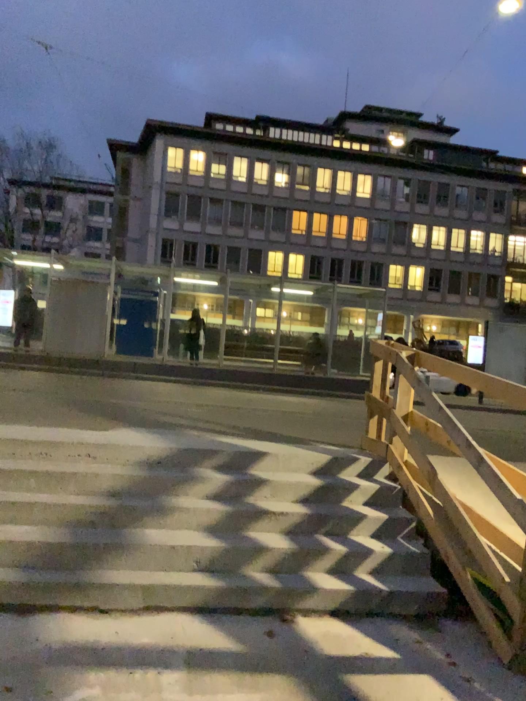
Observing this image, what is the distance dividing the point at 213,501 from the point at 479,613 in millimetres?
1946

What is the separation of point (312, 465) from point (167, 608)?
1808mm

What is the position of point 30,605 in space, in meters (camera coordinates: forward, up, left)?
(3.43, -1.55, 1.37)

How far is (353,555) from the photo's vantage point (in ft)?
13.6

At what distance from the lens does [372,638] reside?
3416 millimetres

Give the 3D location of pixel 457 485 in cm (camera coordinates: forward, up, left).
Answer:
(416, -102, -140)

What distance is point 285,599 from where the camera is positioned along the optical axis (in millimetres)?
3709

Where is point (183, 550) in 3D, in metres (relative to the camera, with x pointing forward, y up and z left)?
(3.95, -1.41, 0.53)

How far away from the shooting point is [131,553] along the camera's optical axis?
384 centimetres

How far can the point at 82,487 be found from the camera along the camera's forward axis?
4312mm

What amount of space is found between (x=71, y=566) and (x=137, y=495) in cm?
76

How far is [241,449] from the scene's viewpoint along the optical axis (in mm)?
4953

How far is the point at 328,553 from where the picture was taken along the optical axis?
413 cm

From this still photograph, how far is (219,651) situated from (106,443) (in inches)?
81.9

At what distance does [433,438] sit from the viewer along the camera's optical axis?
4.46 m

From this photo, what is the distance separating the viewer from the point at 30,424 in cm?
494
